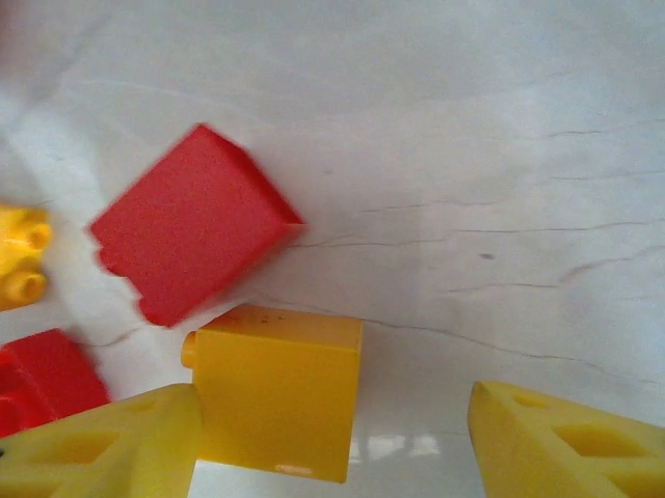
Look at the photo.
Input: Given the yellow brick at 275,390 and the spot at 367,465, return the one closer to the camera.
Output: the yellow brick at 275,390
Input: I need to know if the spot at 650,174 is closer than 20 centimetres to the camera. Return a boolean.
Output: true
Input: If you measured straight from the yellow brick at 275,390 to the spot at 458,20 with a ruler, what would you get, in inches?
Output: 4.3 inches
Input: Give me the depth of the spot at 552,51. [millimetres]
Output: 112 millimetres
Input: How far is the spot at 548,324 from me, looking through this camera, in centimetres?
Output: 11.6 centimetres
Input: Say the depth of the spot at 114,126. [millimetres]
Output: 126 millimetres
